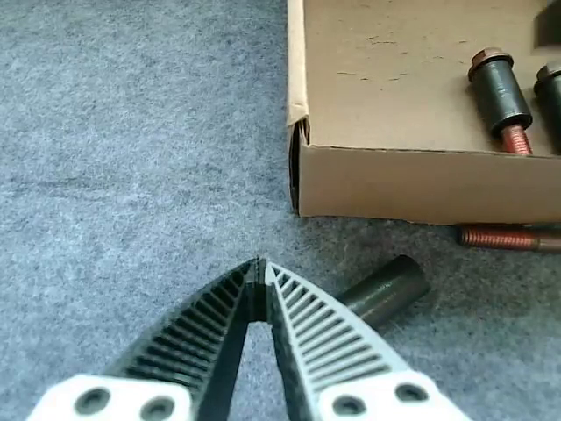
[request] Can you tell how far the cardboard box at x=394, y=184 is from the camera? In cm, please. Round it. Tell me briefly.
[reply] Estimated at 14 centimetres.
[request] Determine the distance from the bare black sleeve at x=386, y=290 to the cardboard box at x=394, y=184. In cm, please. Round it. Tell me briefly.
[reply] Around 4 centimetres, point to point.
[request] Compute the depth of the loose copper bolt at x=504, y=238 in camera coordinates. In cm, please. Round it. Answer in a sentence.
[reply] The depth is 16 centimetres.
[request] Which of the bare black sleeve at x=386, y=290 and the spot at pixel x=243, y=63 is the camera farther from? Tell me briefly.
[reply] Looks like the spot at pixel x=243, y=63.
[request] Need depth of the spot at pixel x=421, y=300 from the camera. In cm, please. Round it. Tell me briefly.
[reply] Approximately 15 centimetres.
